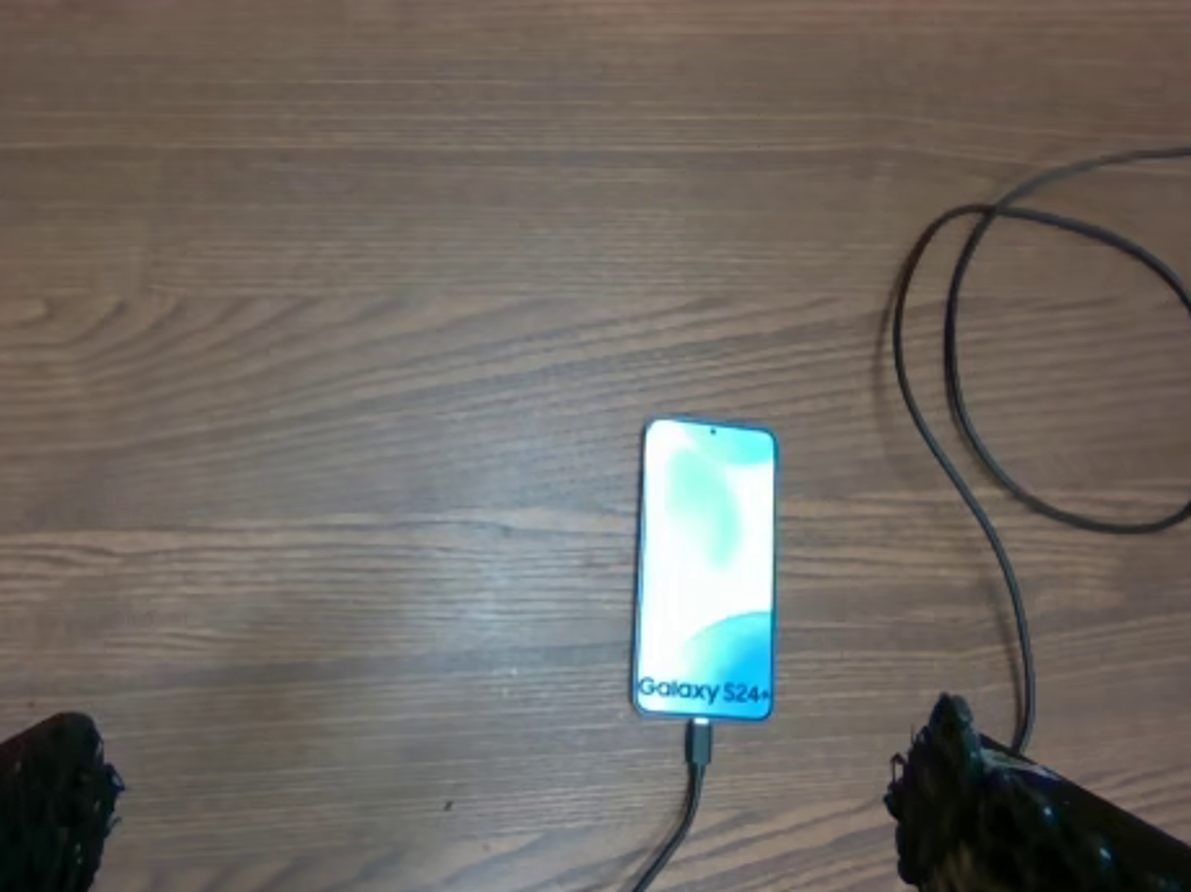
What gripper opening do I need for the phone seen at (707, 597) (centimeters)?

about 7.4 centimeters

